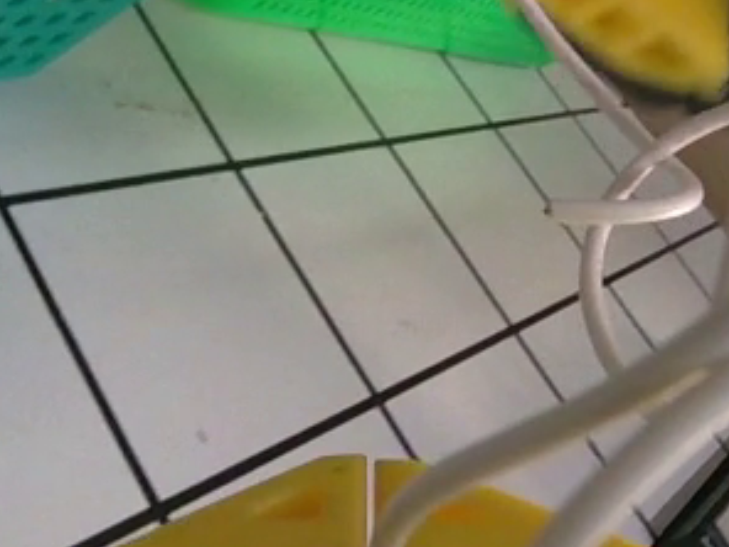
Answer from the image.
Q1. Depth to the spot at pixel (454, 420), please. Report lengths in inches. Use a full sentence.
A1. The spot at pixel (454, 420) lies at roughly 14.3 in from the camera.

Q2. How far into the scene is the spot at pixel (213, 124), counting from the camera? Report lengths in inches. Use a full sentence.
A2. The distance from the camera to the spot at pixel (213, 124) is 14.4 in.

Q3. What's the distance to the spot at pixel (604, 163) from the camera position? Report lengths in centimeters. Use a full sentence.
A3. The z-distance from the camera to the spot at pixel (604, 163) is 58.7 cm.

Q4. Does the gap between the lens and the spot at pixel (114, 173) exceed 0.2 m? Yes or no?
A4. yes

